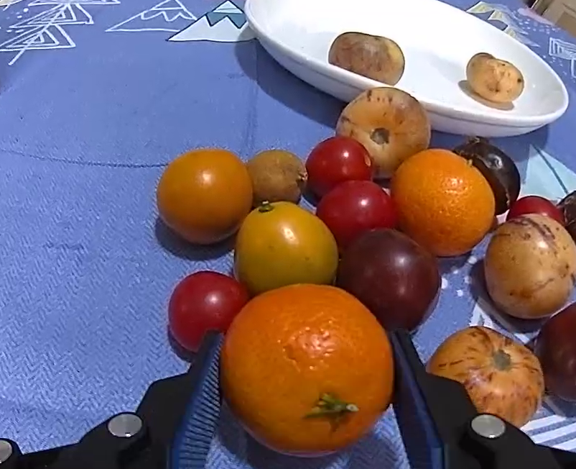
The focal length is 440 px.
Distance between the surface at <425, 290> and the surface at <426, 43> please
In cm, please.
30.6 cm

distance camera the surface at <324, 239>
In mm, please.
149 mm

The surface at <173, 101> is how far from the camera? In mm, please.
253 mm

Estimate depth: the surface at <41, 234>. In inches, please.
6.8 in

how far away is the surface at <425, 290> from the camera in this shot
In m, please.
0.143 m

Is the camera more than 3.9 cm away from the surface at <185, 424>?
yes

